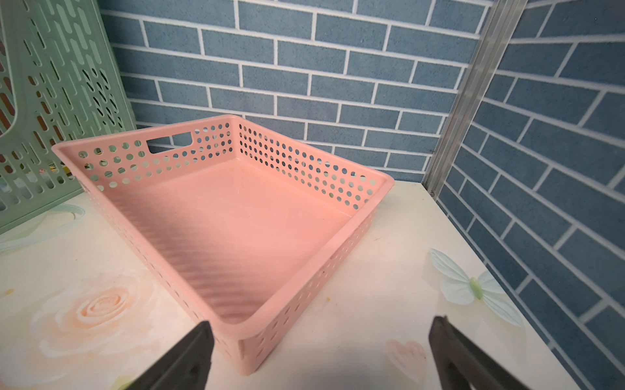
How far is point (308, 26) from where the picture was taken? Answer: 371 millimetres
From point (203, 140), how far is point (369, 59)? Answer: 333 millimetres
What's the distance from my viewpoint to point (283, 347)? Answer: 195 millimetres
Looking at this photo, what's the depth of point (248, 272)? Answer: 250 millimetres
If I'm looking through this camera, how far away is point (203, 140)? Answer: 400 millimetres
